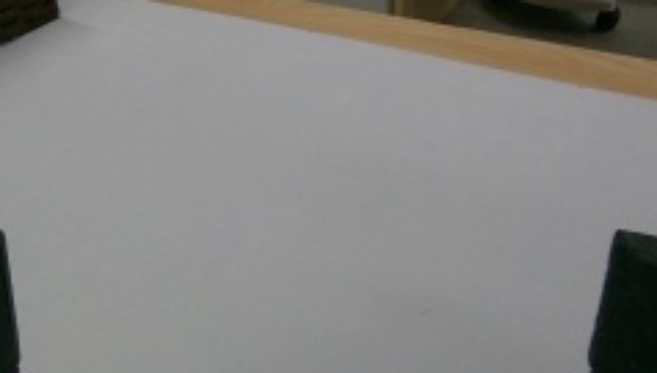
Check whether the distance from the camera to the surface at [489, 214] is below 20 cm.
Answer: nope
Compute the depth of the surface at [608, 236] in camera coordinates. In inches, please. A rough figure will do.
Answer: about 12 in
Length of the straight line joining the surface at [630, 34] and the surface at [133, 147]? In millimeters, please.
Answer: about 1747 mm
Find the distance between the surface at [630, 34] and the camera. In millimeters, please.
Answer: about 1784 mm
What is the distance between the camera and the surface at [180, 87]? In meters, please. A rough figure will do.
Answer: about 0.42 m
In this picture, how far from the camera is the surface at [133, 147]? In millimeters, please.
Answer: about 365 mm
